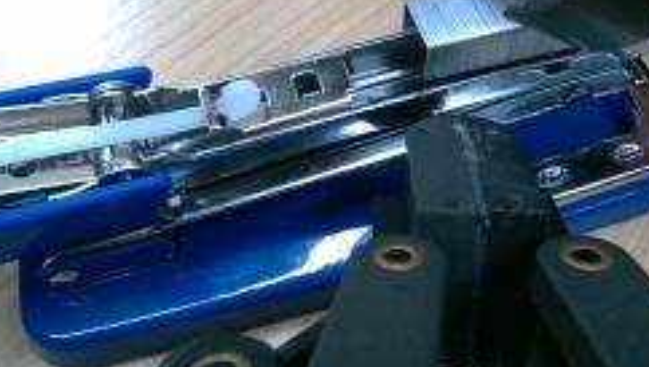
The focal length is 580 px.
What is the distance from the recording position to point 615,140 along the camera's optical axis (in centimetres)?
11.1

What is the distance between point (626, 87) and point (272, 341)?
0.09 meters

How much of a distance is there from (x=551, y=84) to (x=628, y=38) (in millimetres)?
23

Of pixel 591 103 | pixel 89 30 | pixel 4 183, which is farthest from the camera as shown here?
pixel 89 30

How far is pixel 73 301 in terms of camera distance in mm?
105

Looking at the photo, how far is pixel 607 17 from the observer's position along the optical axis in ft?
0.27

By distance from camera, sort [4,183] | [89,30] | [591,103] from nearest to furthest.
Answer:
[4,183] → [591,103] → [89,30]

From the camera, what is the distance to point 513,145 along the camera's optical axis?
7.6 centimetres

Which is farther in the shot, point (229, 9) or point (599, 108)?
point (229, 9)

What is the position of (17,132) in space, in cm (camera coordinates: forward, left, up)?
(9.9, 4.8, 0.8)

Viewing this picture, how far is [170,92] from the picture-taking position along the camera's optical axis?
10.2cm

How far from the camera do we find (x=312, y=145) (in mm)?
102

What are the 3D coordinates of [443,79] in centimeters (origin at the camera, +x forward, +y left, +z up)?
(10.4, -2.2, 1.9)

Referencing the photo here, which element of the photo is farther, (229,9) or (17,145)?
(229,9)

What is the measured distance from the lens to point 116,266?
0.348 feet

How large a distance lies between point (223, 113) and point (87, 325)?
0.139 feet

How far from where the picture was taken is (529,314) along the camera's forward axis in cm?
6.4

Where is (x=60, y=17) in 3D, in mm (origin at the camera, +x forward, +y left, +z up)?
(157, 67, 43)

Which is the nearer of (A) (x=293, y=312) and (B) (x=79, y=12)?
(A) (x=293, y=312)

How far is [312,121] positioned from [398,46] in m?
0.02

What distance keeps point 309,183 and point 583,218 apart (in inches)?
2.18

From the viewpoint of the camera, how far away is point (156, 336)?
0.11 m
